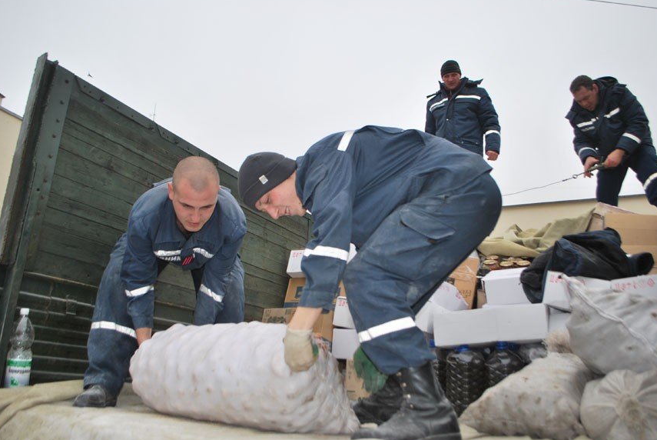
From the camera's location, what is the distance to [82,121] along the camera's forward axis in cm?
276

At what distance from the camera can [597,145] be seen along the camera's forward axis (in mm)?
4240

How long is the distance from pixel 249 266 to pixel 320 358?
7.41ft

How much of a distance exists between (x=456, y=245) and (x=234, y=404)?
0.95m

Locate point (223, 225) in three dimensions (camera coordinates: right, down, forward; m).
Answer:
(-0.58, 0.03, 2.67)

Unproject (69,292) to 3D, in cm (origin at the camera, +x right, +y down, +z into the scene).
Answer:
(-141, 40, 263)

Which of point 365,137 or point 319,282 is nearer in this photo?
point 319,282

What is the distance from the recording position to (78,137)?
8.97ft

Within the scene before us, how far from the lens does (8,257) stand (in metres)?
2.36

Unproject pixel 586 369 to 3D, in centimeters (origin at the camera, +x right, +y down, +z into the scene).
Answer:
(98, 57, 181)

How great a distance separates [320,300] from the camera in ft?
4.82

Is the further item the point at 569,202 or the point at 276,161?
the point at 569,202

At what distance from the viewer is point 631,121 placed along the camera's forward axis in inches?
153

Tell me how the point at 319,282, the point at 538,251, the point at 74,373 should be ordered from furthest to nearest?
1. the point at 538,251
2. the point at 74,373
3. the point at 319,282

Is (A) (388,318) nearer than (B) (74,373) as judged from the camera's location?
Yes

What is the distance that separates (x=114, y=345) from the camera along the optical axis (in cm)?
238

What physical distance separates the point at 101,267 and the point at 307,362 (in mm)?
1817

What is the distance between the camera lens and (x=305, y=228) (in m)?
4.88

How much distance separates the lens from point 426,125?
4.77 m

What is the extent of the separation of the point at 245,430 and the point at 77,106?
208 centimetres

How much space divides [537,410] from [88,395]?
1.81 metres

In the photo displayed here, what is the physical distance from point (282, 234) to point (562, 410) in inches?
124

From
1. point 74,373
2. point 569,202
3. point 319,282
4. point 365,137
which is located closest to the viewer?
point 319,282
